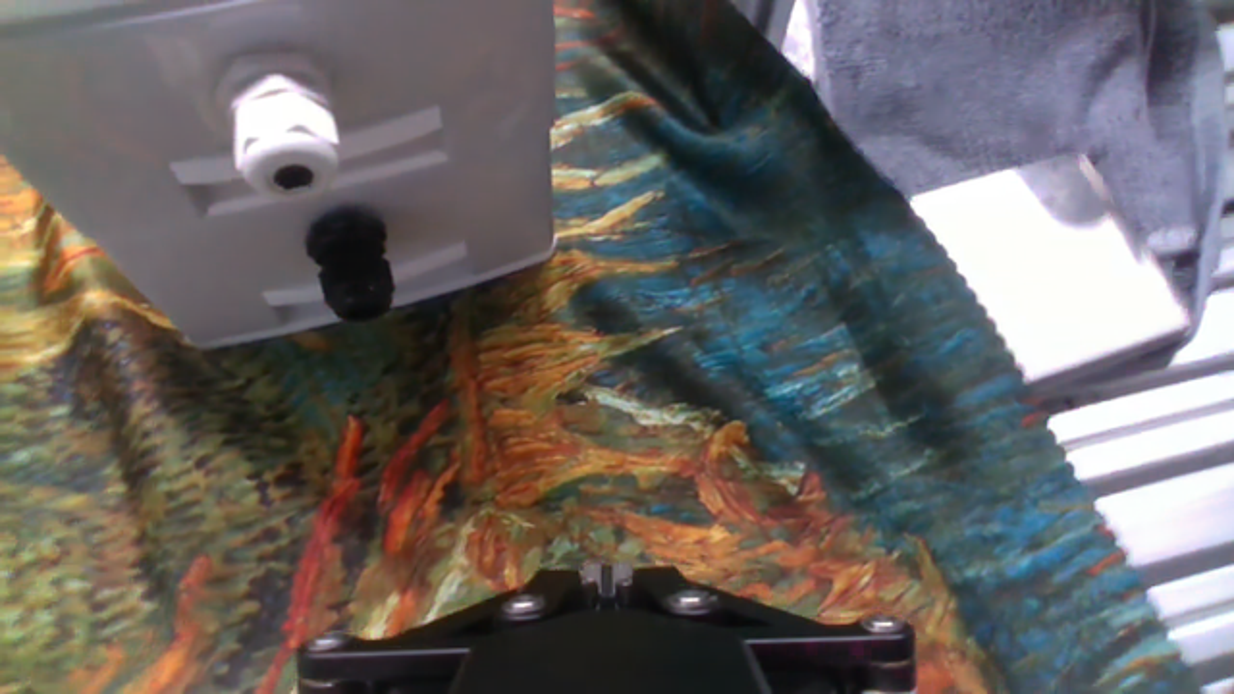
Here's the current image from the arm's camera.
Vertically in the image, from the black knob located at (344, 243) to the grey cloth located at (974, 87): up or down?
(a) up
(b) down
a

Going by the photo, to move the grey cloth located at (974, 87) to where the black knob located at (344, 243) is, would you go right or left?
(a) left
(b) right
a

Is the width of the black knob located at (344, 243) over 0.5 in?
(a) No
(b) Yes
b

